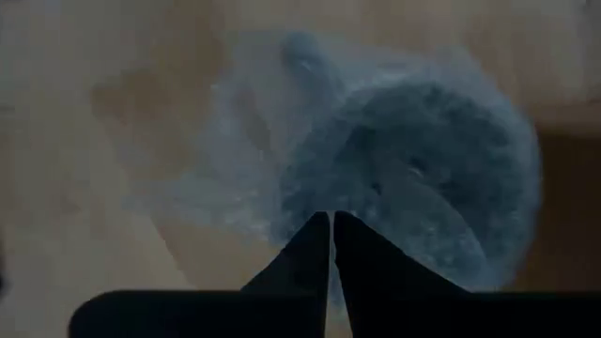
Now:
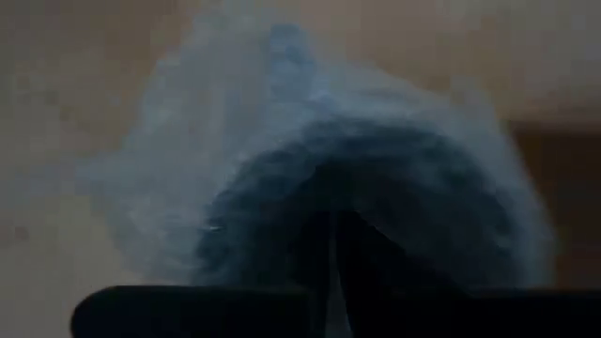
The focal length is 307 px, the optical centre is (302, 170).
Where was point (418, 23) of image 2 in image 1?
[389, 41]
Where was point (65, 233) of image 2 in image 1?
[80, 212]
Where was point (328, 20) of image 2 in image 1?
[311, 36]
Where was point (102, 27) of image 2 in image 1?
[115, 35]
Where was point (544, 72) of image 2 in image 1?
[495, 88]
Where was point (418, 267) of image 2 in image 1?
on the gripper
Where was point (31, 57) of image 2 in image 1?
[52, 60]
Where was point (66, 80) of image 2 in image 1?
[82, 80]
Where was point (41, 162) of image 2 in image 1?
[60, 151]
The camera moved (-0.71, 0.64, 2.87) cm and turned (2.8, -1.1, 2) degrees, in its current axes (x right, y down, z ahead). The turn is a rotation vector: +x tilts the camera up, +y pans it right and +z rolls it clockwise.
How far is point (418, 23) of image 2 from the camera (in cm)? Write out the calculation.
Match in image 1: (389, 41)
Lens distortion: small
With the camera's turn undone = (389, 41) rotated by (-2.8, 1.1, -2) degrees = (389, 55)
Shift in y = 55 − 23 = 32 px
Pixels from centre = 55 − 170 = -115 px
Depth = (focal length × move down − pixels from centre × move ahead) / shift = (307 × 0.64 − (-115) × 2.87) / 32 = (196.48 − (-330.05)) / 32 = 526.53 / 32 = 16.5 cm
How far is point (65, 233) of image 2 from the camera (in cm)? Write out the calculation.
Match in image 1: (80, 212)
Lens distortion: small
With the camera's turn undone = (80, 212) rotated by (-2.8, 1.1, -2) degrees = (89, 234)
Shift in x = 89 − 65 = 24 px
Pixels from centre = 89 − 302 = -213 px
Depth = (focal length × move right − pixels from centre × move ahead) / shift = (307 × (-0.71) − (-213) × 2.87) / 24 = (-217.97 − (-611.31)) / 24 = 393.34 / 24 = 16.4 cm
